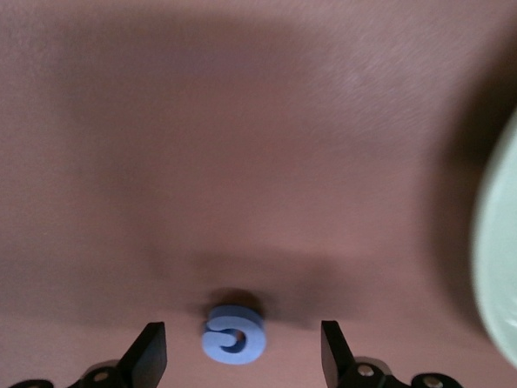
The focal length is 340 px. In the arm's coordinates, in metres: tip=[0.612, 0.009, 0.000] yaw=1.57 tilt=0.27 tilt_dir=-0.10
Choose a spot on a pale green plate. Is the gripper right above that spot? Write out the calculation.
Pale green plate: pixel (507, 228)
Spot straight below the gripper: (242, 332)
Offset right in the image ≈ 0.108 m
Offset up in the image ≈ 0.059 m
Image right, in the arm's axes = (cos(yaw), sin(yaw)) = (cos(1.57), sin(1.57)) = (0.001, 1.000)
Image up, in the arm's axes = (-sin(yaw), cos(yaw)) = (-1.000, 0.001)
Move = offset right * image right + offset up * image up = 0.108 * (0.001, 1.000) + 0.059 * (-1.000, 0.001) = (-0.059, 0.108) m
New position = tip + move = (0.612, 0.009) + (-0.059, 0.108) = (0.553, 0.117) m
Distance to move = sqrt((-0.059)^2 + 0.108^2) = 0.123 m
Lined up (within 0.02 m)? 0.123 >= 0.02, so no
